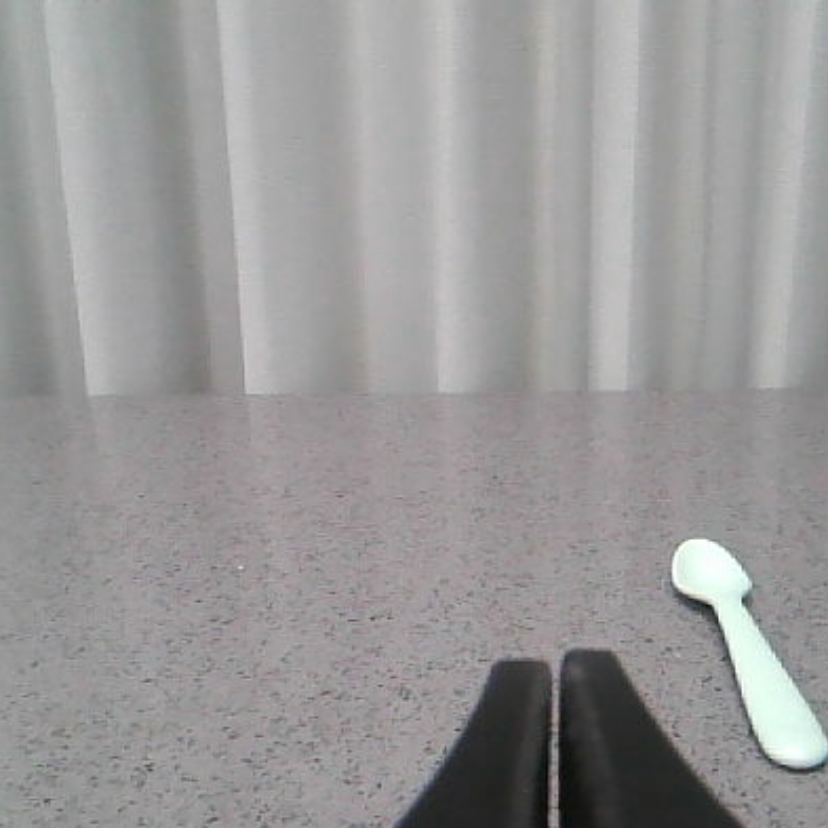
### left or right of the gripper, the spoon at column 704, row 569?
Right, I think.

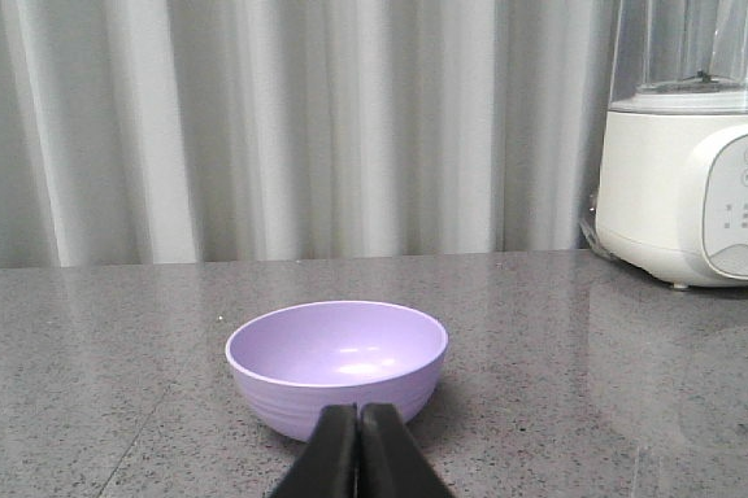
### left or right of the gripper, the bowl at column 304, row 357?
Left, I think.

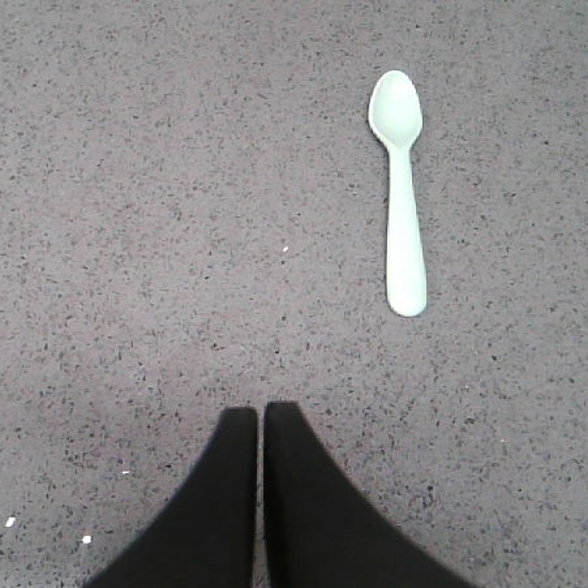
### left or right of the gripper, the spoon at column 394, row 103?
Right, I think.

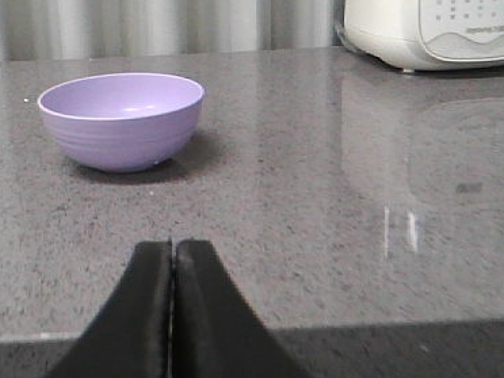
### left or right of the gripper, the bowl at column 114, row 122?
Left, I think.

